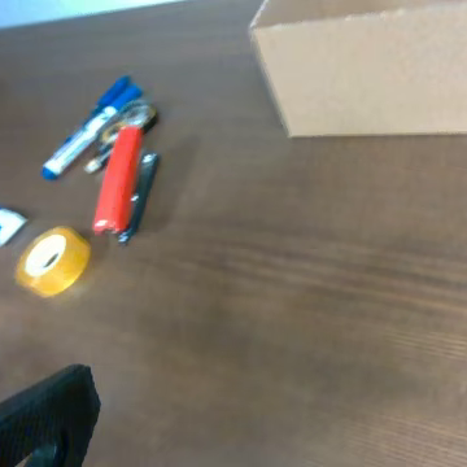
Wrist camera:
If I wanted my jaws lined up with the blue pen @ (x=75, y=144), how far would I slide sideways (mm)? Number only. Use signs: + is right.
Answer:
-236
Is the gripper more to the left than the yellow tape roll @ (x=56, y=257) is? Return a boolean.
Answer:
false
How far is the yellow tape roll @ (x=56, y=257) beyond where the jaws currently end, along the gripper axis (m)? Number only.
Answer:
0.23
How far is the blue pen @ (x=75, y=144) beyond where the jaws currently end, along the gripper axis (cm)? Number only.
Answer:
36
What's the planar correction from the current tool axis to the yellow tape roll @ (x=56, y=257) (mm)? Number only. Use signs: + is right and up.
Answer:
[-198, -88]
